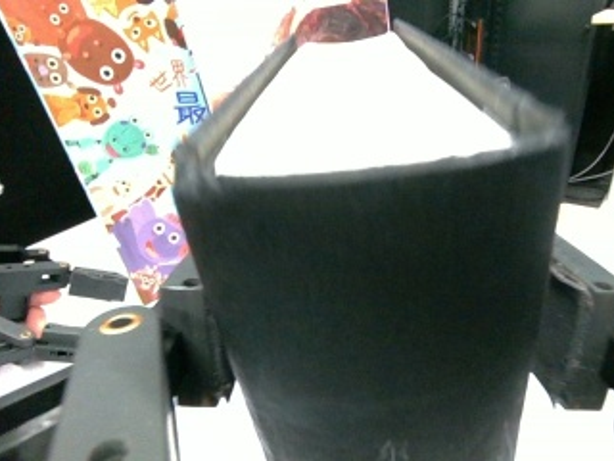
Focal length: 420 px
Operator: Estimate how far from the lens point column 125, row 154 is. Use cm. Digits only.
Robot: 34.5
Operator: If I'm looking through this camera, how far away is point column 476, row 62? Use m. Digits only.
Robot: 1.857
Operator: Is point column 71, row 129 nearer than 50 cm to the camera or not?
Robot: yep
